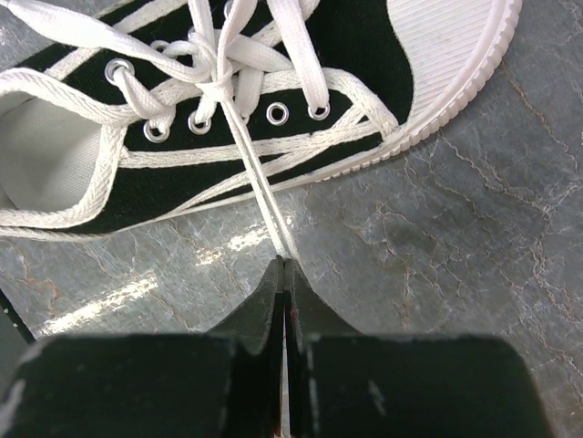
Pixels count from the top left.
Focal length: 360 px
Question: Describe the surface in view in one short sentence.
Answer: It is a grey, marble-like surface with thin veins and some shiny reflections.

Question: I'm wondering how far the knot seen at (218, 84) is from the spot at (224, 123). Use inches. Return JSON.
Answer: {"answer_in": 0.7}

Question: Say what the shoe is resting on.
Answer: a grey, veined surface

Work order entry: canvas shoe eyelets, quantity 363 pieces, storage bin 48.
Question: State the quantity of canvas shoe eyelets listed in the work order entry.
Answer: The listed quantity is 363 pieces.

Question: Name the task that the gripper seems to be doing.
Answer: pulling or tying a shoelace

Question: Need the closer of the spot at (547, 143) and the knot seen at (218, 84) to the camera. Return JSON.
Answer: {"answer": "knot seen at (218, 84)"}

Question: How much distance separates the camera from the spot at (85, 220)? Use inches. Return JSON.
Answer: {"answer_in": 5.2}

